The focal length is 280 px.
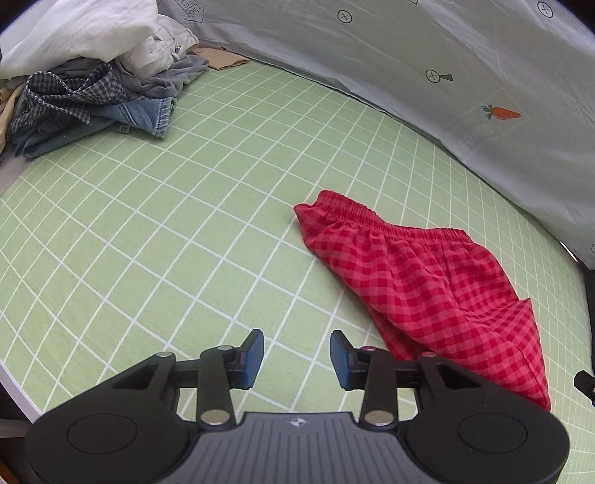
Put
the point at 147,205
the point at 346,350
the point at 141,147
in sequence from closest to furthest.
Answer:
the point at 346,350
the point at 147,205
the point at 141,147

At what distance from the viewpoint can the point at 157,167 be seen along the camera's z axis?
0.276m

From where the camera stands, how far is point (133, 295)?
209 mm

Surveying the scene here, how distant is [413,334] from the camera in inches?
8.53

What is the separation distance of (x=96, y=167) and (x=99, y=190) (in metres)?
0.044

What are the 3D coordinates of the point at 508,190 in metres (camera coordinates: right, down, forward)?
(0.422, -0.156, 0.416)

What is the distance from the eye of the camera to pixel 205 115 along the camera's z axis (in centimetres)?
33.7

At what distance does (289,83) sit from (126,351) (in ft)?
1.623

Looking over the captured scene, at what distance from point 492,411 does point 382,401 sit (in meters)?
0.031

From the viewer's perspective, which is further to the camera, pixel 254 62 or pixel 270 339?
pixel 254 62

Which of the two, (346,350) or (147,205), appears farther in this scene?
(147,205)

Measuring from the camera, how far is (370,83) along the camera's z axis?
0.428 m

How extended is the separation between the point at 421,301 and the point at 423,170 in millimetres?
263

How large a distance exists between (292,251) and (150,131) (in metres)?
0.237

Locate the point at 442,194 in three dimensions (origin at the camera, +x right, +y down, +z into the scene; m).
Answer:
(0.223, -0.113, 0.372)

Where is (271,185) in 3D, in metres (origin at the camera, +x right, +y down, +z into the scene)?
(-0.028, -0.092, 0.298)

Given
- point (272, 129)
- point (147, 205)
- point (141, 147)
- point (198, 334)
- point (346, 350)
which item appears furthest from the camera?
point (272, 129)

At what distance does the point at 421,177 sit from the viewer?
1.240 feet

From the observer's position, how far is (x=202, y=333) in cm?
21.0

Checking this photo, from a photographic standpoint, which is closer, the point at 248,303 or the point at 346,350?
the point at 346,350

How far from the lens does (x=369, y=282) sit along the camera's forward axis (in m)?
0.240

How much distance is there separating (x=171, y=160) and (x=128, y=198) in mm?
71

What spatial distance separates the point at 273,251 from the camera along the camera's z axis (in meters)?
0.260
